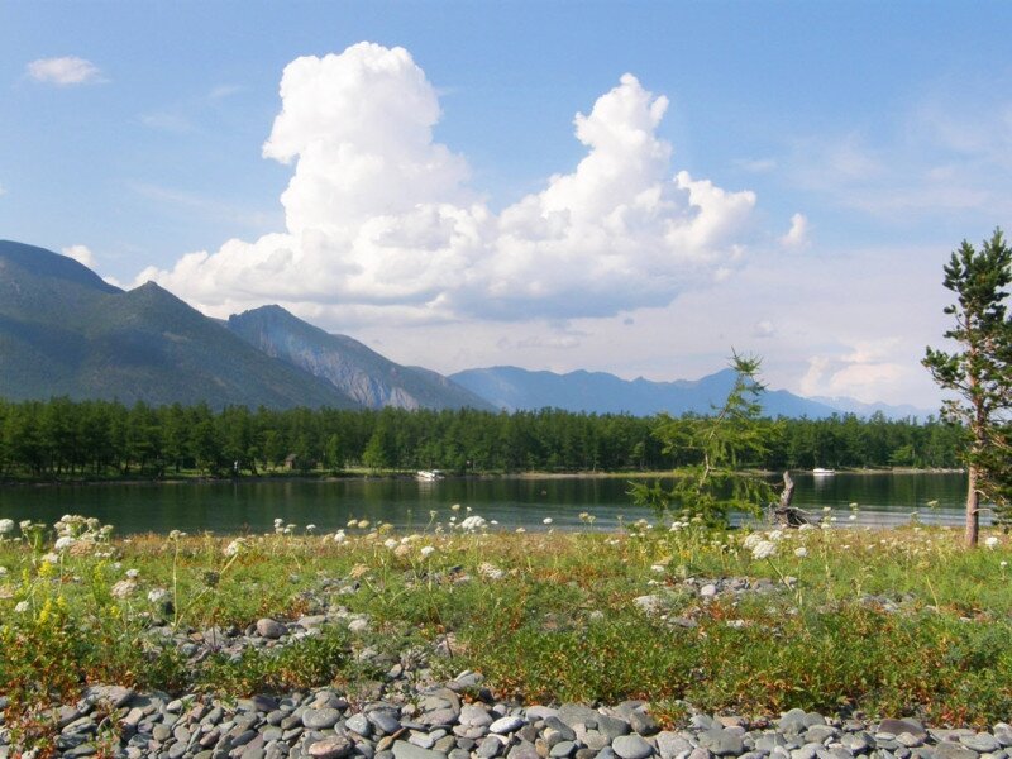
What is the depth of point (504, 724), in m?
7.29
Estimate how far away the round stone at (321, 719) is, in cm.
737.9
